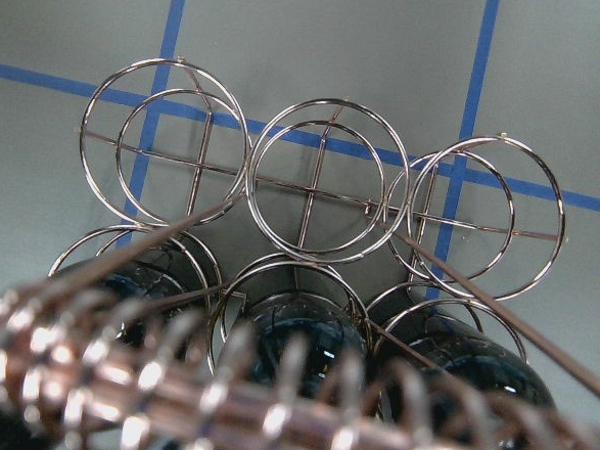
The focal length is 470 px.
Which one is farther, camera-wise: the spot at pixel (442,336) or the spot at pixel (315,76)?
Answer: The spot at pixel (315,76)
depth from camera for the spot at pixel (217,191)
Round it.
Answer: 35 cm
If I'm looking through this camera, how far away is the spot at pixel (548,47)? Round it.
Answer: 36 cm
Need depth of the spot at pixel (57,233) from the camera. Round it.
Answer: 35 cm
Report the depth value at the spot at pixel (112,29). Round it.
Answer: 35 cm
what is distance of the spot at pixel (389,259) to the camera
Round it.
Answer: 36 cm
